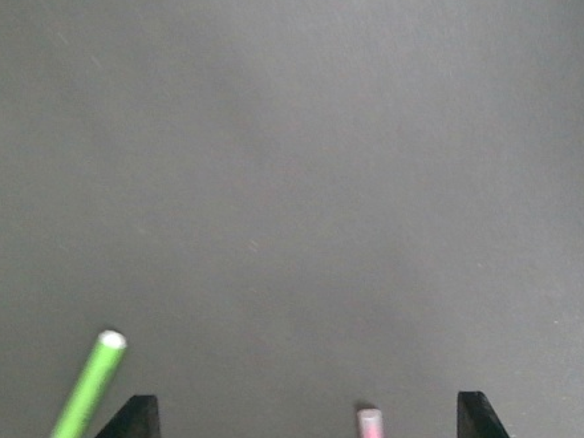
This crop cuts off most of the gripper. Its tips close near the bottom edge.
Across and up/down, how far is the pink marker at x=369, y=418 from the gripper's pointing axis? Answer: Right: 3.0 cm; down: 9.2 cm.
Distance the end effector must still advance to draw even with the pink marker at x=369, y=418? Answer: 20.3 cm.
